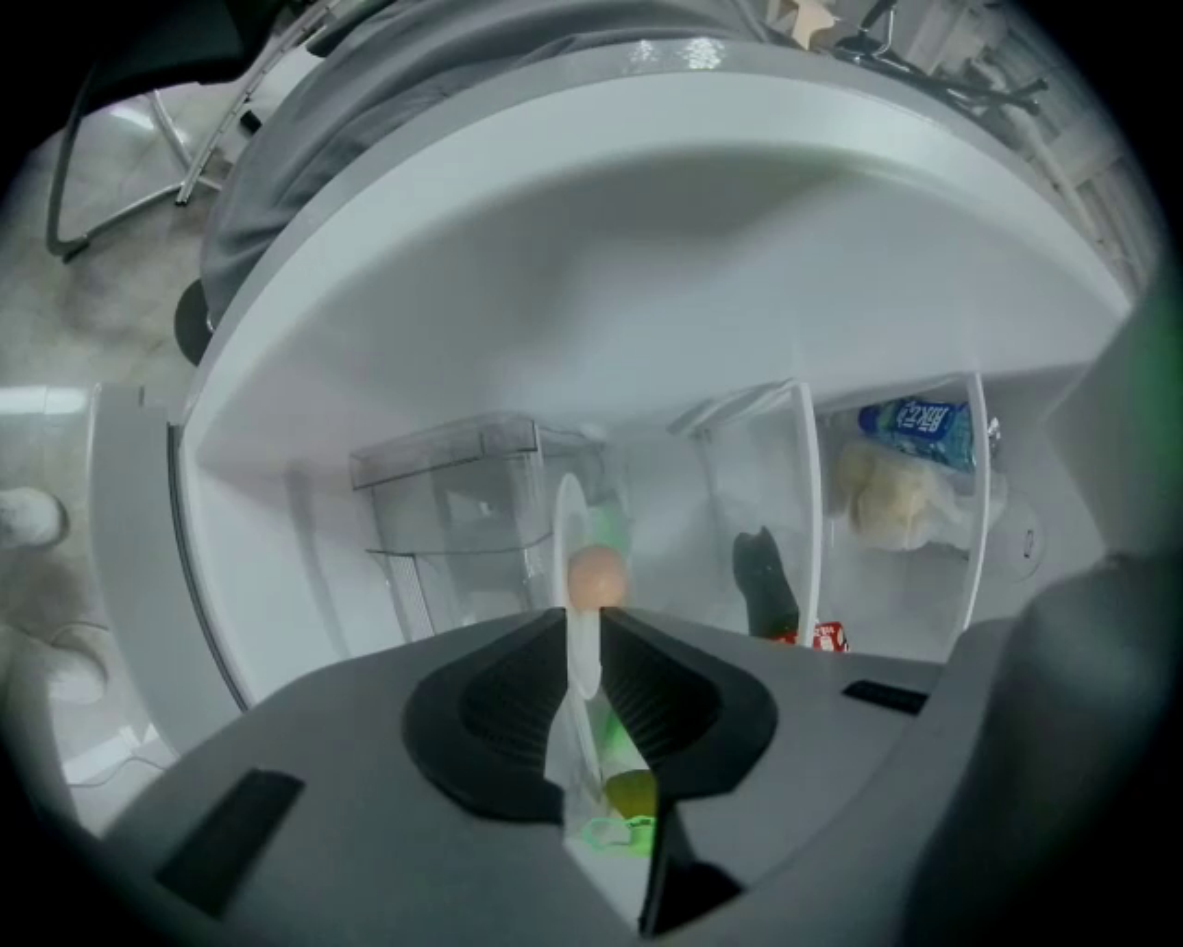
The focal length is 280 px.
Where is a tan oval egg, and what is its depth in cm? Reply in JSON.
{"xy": [597, 579], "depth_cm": 16.9}
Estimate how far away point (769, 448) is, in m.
0.40
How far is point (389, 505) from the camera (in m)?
0.18
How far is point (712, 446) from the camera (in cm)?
41.5
